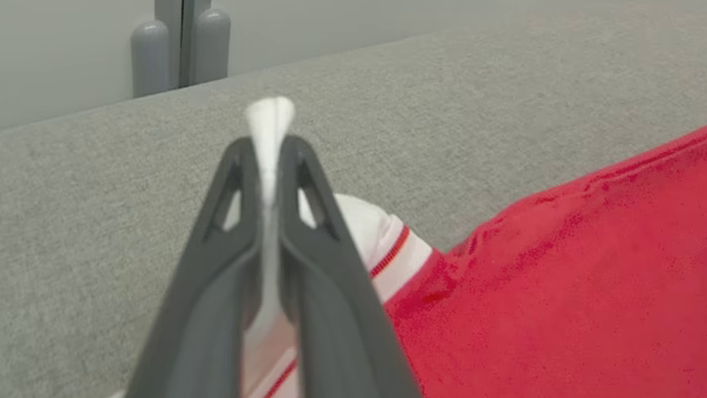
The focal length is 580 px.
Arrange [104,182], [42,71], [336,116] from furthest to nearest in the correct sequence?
[42,71]
[336,116]
[104,182]

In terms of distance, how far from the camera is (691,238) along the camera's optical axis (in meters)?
0.277

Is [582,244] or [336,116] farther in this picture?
[336,116]

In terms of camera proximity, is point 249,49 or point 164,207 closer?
point 164,207

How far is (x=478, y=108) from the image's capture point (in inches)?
12.66

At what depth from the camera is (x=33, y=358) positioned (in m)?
0.176

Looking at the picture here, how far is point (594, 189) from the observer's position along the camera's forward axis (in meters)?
0.285

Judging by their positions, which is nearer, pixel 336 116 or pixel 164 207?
pixel 164 207

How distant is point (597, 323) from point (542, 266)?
0.029 metres

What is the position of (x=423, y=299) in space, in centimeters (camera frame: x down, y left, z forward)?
(3.6, -2.5, 22.3)

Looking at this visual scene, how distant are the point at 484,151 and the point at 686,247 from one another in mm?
94

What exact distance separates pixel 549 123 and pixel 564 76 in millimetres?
63

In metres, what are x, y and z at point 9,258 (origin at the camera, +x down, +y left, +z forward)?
(0.022, 0.123, 0.197)

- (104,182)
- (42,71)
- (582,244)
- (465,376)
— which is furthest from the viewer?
(42,71)

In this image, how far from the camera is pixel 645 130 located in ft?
1.111

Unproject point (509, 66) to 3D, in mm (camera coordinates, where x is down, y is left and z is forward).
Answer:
(-84, -98, 365)

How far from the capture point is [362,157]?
27.1 centimetres

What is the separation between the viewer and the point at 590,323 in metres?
0.232

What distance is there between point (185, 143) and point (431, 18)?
0.548 m

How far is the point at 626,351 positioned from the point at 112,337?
0.180 meters

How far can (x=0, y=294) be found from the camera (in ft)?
0.614

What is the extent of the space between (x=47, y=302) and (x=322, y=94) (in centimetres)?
17.1

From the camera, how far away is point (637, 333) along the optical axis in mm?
233
